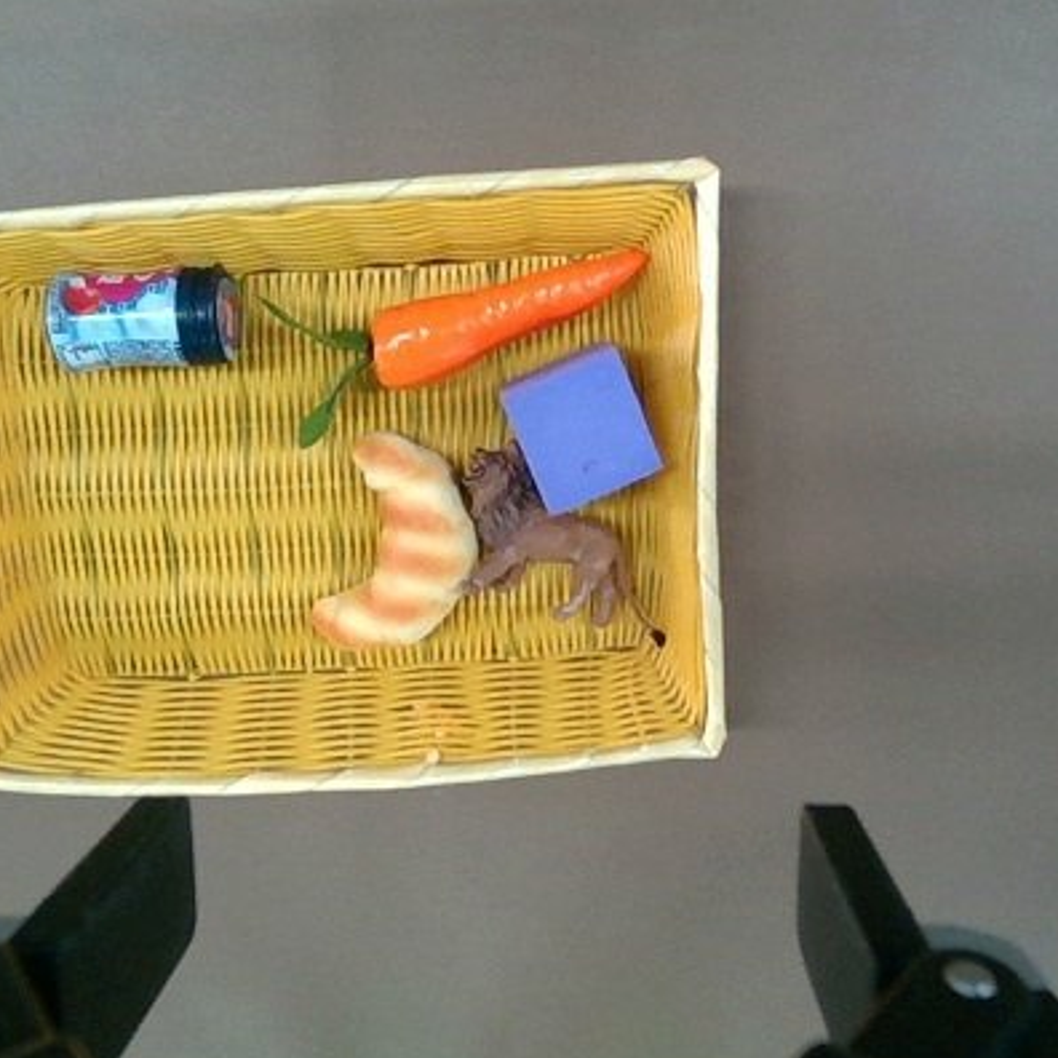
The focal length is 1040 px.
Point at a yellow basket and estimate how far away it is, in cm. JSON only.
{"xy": [126, 533], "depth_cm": 55.0}
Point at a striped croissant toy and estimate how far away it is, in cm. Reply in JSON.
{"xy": [428, 546], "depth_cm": 51.7}
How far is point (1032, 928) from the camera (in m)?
0.612
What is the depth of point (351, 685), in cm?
56.2
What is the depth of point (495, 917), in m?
0.605
